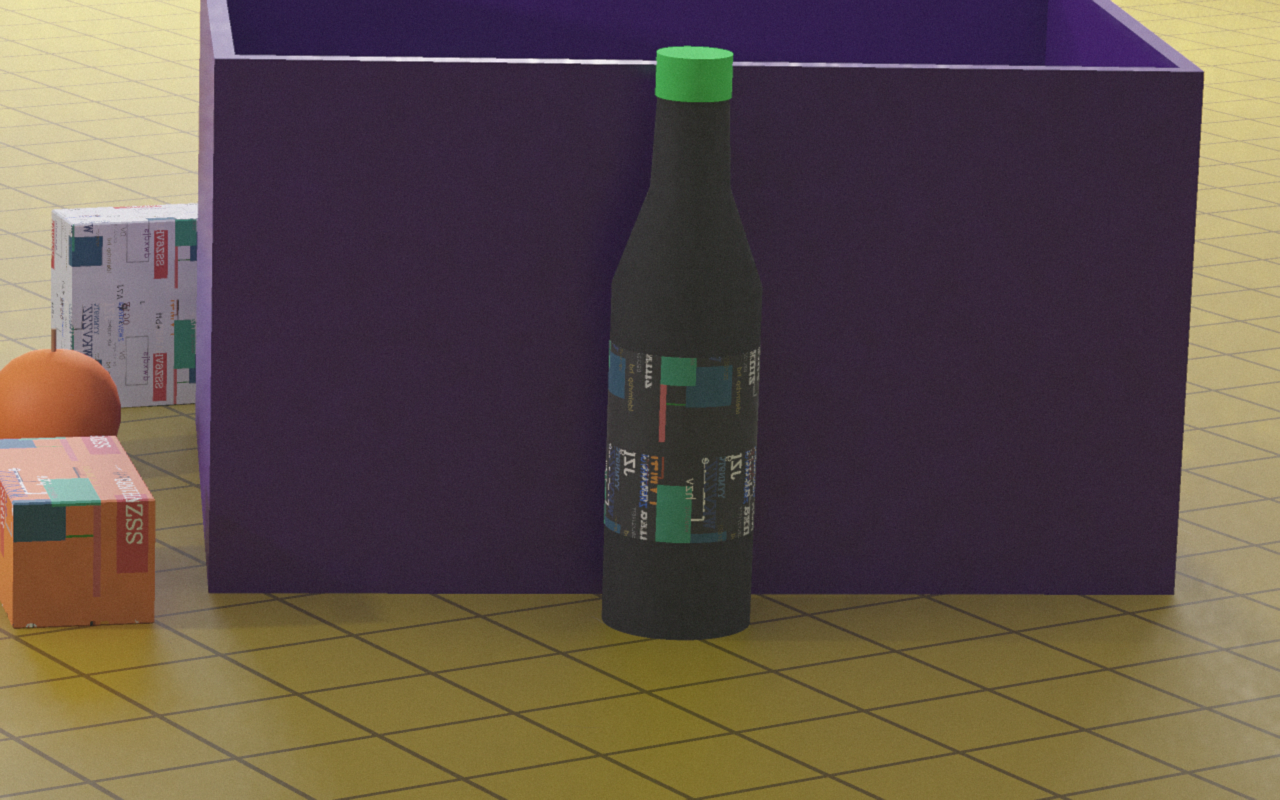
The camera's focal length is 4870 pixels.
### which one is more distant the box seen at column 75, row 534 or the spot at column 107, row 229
the spot at column 107, row 229

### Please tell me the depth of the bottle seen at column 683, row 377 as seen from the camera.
6.3 feet

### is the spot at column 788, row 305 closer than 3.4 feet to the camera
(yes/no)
no

